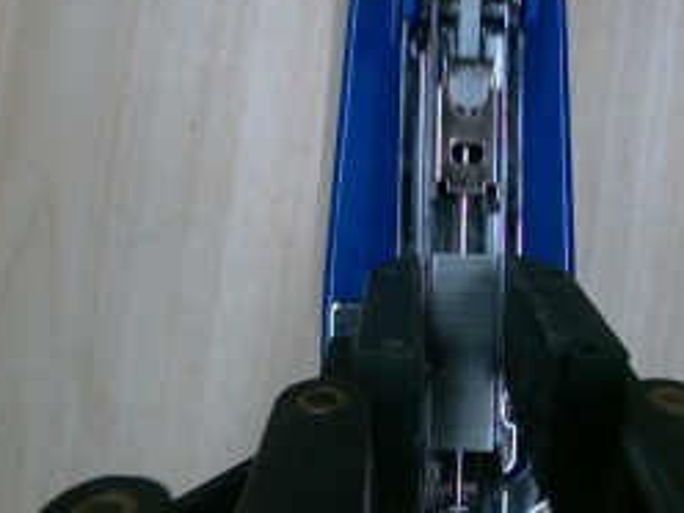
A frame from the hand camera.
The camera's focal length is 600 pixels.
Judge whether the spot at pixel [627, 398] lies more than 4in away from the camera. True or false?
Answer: false
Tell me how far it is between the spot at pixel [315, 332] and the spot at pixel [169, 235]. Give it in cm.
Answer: 4.1cm
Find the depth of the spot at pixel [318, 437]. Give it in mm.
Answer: 65mm
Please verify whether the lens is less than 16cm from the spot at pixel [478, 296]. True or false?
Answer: true
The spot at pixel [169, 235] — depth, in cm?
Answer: 14.8cm
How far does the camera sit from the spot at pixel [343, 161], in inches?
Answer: 5.3in
